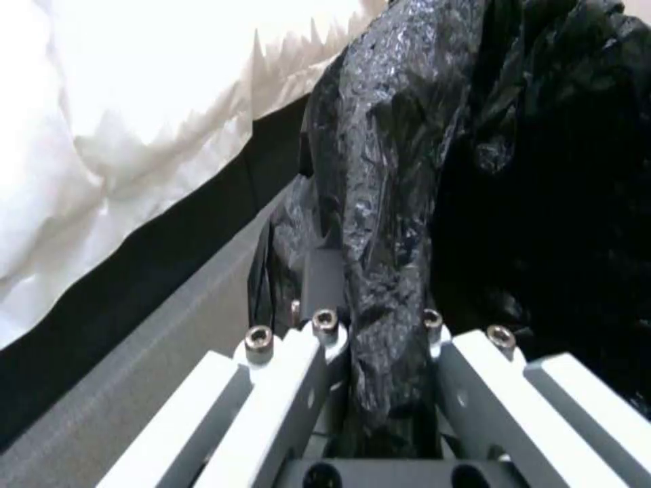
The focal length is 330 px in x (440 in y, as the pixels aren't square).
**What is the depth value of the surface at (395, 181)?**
102 mm.

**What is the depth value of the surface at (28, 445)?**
302 mm.

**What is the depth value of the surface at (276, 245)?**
151 mm.

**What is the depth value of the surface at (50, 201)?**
275 mm.

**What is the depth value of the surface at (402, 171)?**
104 mm.

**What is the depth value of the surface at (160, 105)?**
340 mm.

